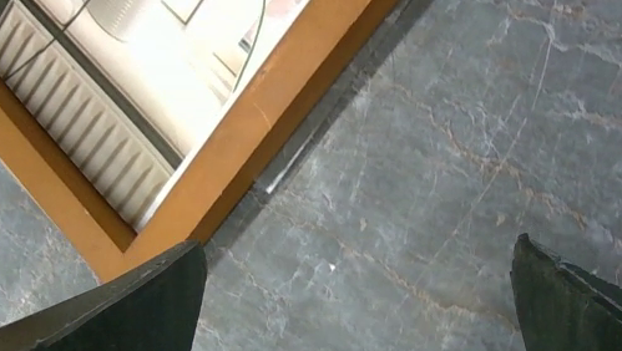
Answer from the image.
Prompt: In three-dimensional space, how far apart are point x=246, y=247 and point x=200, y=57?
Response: 8.9cm

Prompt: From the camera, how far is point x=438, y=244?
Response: 21.7cm

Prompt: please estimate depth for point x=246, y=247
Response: 25.6cm

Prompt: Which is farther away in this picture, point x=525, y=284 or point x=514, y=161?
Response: Point x=514, y=161

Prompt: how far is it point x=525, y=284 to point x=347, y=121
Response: 11.8cm

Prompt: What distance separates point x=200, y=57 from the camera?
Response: 25.1cm

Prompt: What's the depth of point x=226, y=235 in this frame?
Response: 26.0cm

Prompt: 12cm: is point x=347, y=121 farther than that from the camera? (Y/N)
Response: Y

